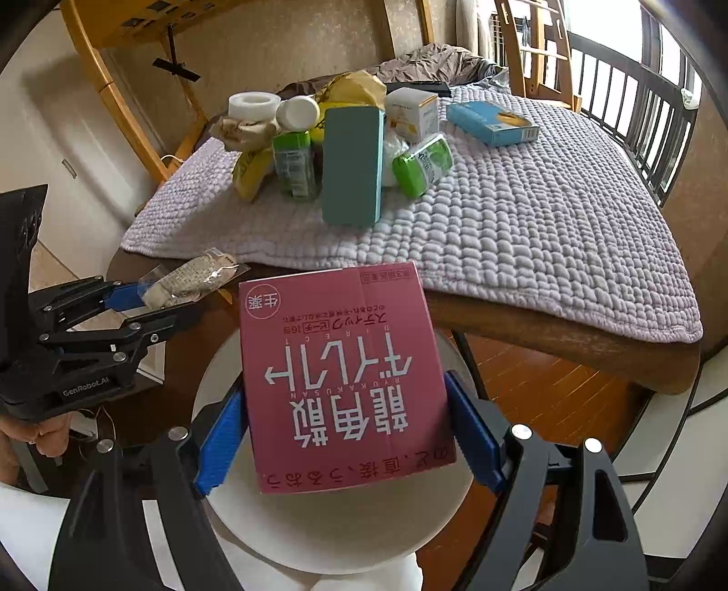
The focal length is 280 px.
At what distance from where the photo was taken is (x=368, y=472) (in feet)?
0.294

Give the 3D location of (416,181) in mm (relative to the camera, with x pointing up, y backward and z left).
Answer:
(97, -199, -50)

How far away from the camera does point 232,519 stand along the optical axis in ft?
0.638

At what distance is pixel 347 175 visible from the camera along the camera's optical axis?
7.34 inches

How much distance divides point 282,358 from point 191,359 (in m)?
1.415

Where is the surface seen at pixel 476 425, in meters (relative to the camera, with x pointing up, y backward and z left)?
(-0.037, -0.077, -0.039)

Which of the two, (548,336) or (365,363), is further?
(548,336)

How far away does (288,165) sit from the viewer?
0.709ft

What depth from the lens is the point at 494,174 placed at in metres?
0.214

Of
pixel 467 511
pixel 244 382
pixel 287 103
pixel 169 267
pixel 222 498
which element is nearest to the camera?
pixel 244 382

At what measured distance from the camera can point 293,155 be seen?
0.683 ft

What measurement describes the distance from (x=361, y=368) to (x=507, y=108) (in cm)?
36.3

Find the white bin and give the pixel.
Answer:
(319, 523)

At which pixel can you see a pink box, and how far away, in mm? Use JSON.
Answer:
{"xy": [346, 378], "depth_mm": 101}

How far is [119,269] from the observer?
28.3cm

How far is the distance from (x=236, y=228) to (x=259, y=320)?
6.77 inches

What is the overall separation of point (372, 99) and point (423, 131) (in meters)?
0.063

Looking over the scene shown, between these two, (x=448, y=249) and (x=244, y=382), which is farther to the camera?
(x=448, y=249)

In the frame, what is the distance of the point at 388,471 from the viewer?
3.54 inches
